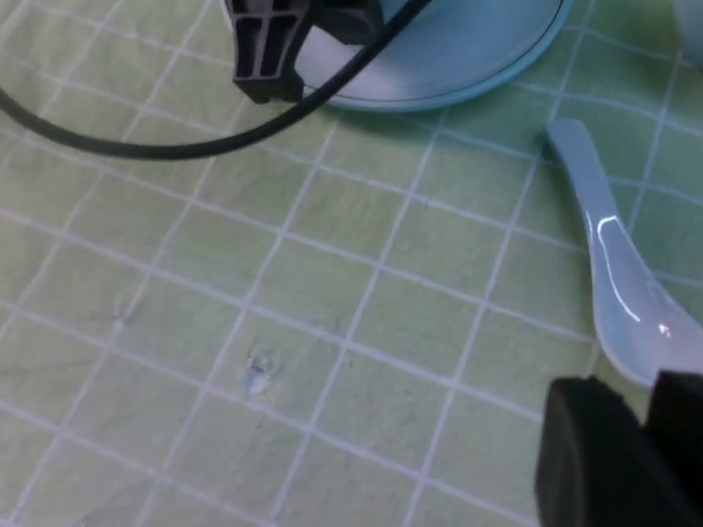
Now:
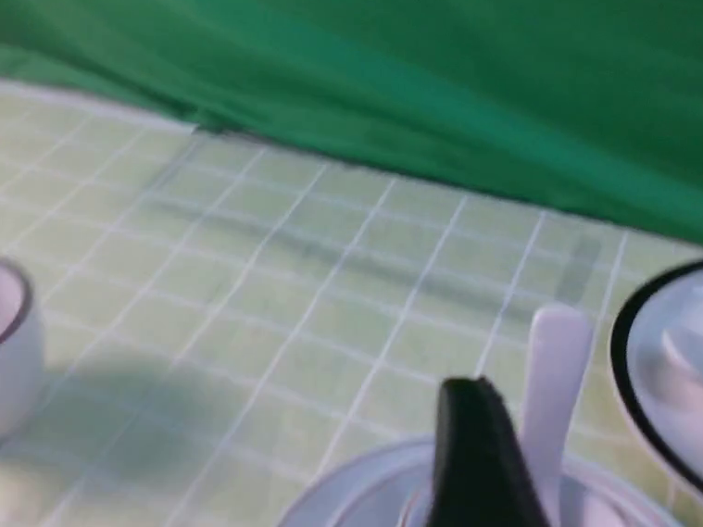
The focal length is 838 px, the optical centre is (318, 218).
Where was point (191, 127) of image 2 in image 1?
out of view
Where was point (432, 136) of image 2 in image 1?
out of view
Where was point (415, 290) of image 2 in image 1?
out of view
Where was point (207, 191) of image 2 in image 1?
out of view
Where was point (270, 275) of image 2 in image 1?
out of view
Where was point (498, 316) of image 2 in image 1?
out of view
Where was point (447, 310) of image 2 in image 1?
out of view
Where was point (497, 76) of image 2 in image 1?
out of view
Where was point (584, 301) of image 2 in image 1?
out of view
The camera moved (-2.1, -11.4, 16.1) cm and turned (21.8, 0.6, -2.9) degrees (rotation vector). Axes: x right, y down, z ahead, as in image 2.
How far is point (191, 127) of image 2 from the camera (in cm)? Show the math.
Match in image 1: out of view, so can't triangulate
Depth by eye ≈ 60.2 cm
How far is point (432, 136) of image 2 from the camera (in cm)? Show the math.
Match in image 1: out of view, so can't triangulate
Depth by eye ≈ 52.9 cm
